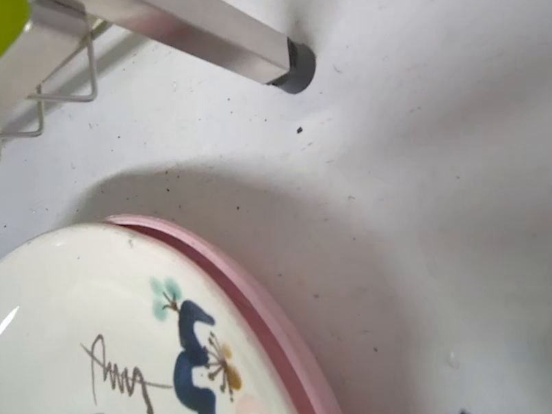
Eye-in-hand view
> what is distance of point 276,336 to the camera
12.6 cm
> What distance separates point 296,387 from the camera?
12.2 cm
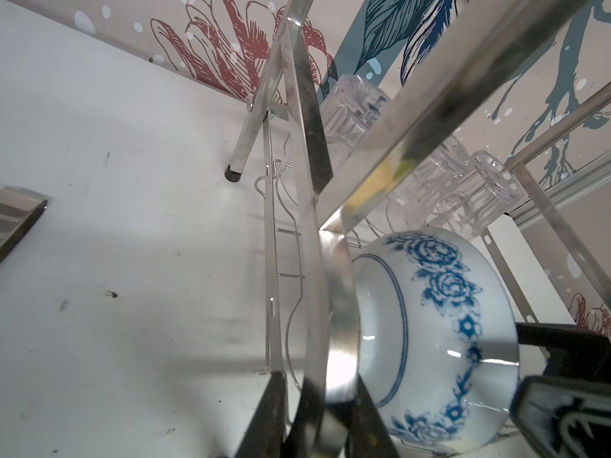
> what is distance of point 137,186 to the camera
23.5 cm
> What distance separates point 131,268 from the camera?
20.0 cm
